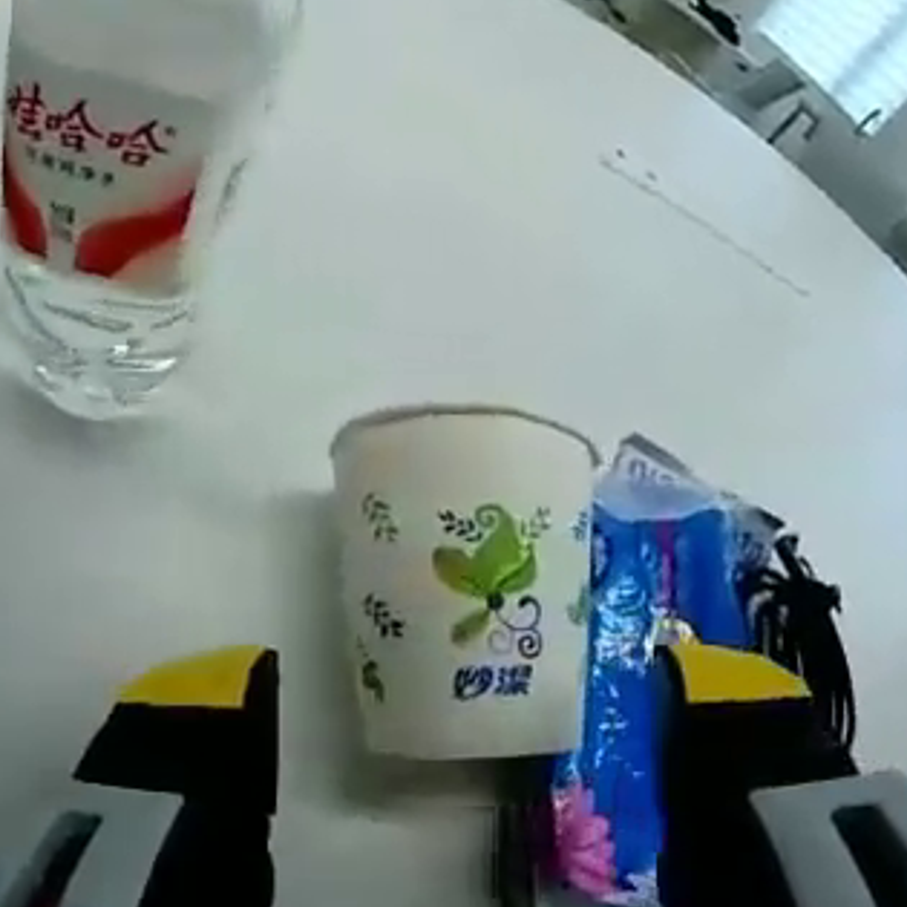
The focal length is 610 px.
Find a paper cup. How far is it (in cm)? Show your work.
Pixel: (459, 499)
Endpoints: (344, 583), (585, 583)
Apparent span = 585 - 344 = 241 px
True span ≈ 5.6 cm
Distance = focal length * true span / apparent span = 610 * 5.6 / 241 = 14.2 cm
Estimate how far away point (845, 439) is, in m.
0.412
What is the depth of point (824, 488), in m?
0.350
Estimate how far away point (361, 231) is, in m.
0.256
